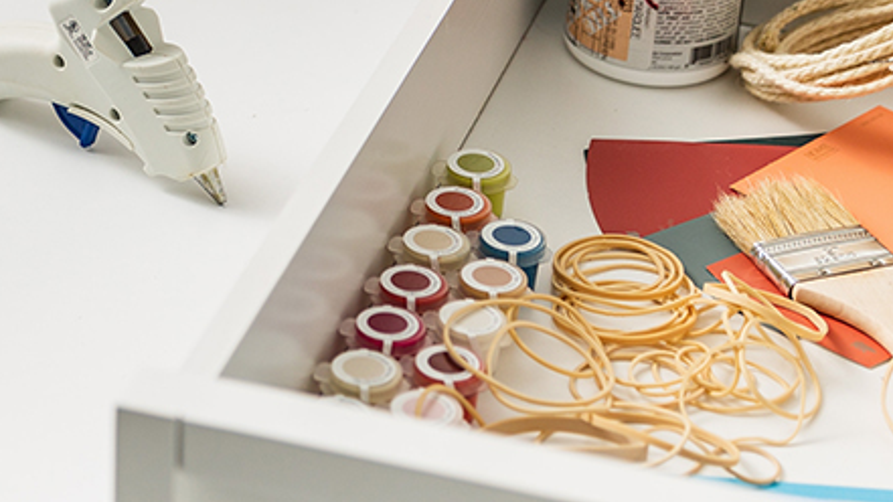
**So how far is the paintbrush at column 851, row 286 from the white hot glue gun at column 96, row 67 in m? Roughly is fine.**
roughly 0.3 meters

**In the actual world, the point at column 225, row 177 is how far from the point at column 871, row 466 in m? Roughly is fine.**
roughly 0.3 meters

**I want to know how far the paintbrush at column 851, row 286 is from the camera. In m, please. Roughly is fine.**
roughly 1.3 meters

